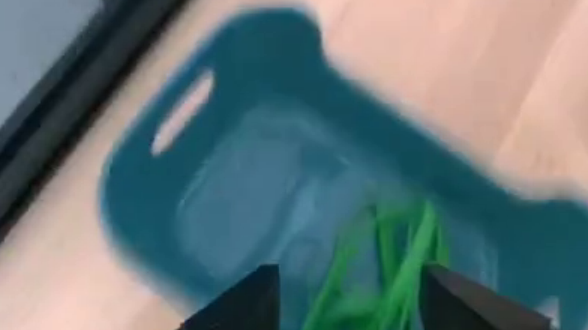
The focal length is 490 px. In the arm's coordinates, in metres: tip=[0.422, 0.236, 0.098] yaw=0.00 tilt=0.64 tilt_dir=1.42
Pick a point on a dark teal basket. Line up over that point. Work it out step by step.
Dark teal basket: at (200, 159)
Spot straight below the gripper: (312, 318)
Offset right in the picture ≈ -0.046 m
Offset up in the picture ≈ 0.061 m
Picture right, in the arm's axes = (cos(yaw), sin(yaw)) = (cos(0.00), sin(0.00)) = (1.000, 0.000)
Picture up, in the arm's axes = (-sin(yaw), cos(yaw)) = (0.000, 1.000)
Move = offset right × picture right + offset up × picture up = -0.046 × (1.000, 0.000) + 0.061 × (0.000, 1.000) = (-0.046, 0.061) m
New position = tip + move = (0.422, 0.236) + (-0.046, 0.061) = (0.376, 0.297) m
Length of the move = √((-0.046)² + 0.061²) = 0.076 m
Lined up already (within 0.02 m)? 0.076 ≥ 0.02, so no
